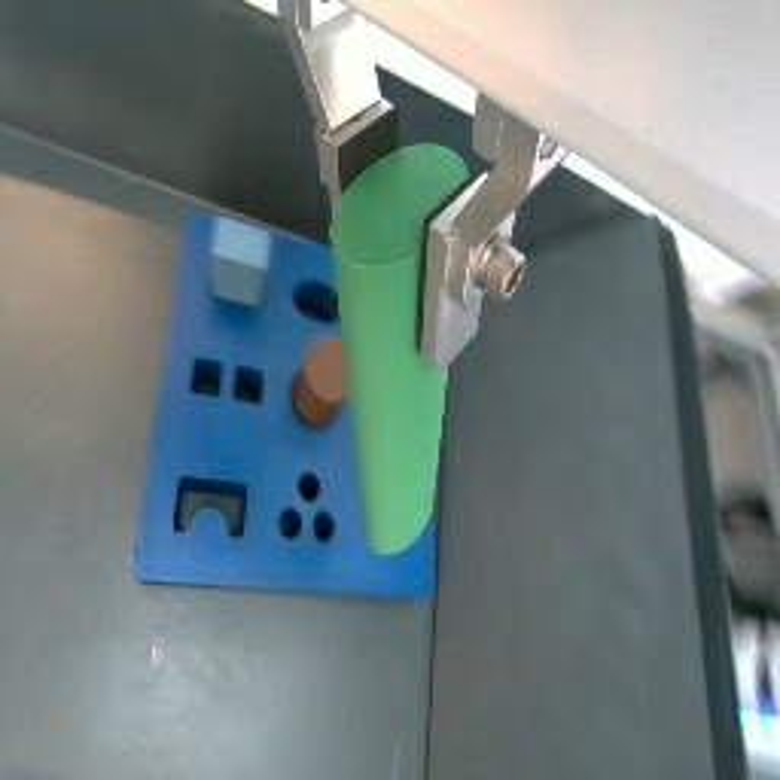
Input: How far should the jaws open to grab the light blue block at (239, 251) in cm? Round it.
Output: The real-world width of the light blue block at (239, 251) is close to 4 cm.
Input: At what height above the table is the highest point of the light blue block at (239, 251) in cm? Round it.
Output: Measured up from the table, the highest point of the light blue block at (239, 251) is at 10 cm.
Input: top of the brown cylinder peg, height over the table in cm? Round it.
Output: The top of the brown cylinder peg is 10 cm above the table.
